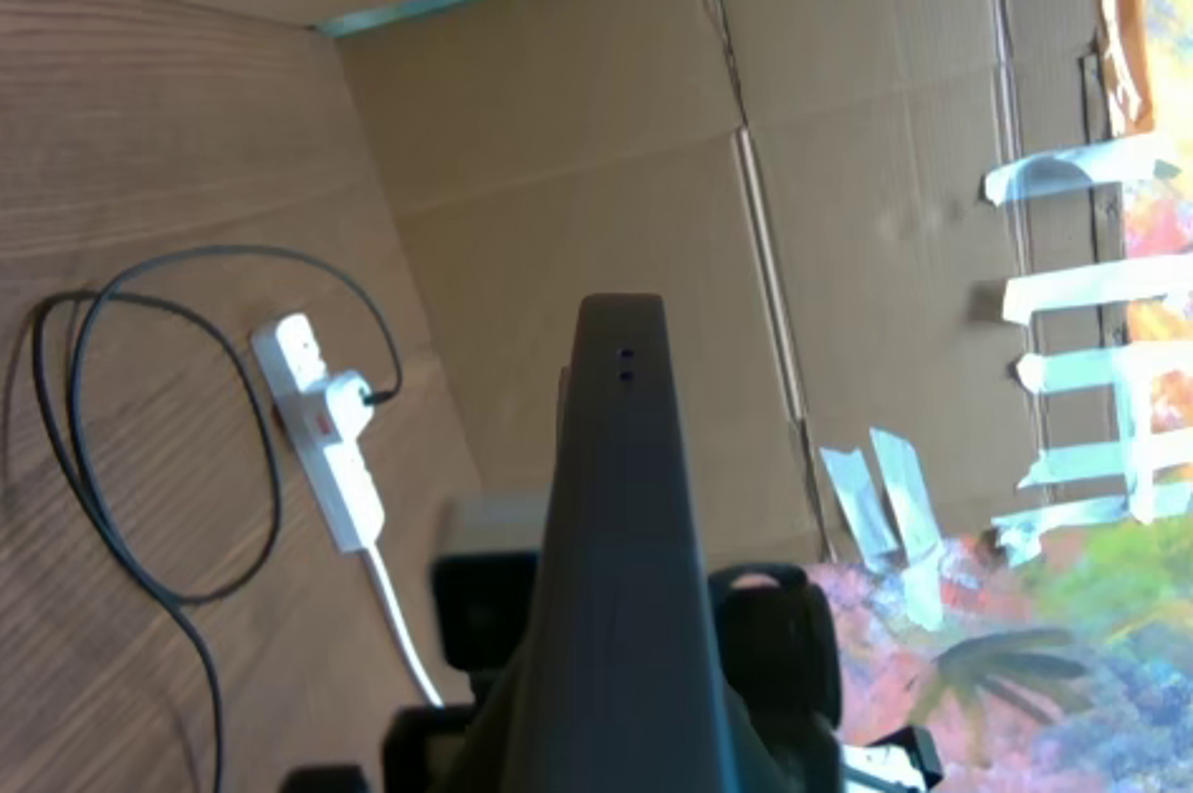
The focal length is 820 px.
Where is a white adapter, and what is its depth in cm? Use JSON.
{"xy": [327, 412], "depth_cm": 64.5}
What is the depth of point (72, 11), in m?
0.522
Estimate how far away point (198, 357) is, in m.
0.574
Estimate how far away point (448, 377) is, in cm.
107.9
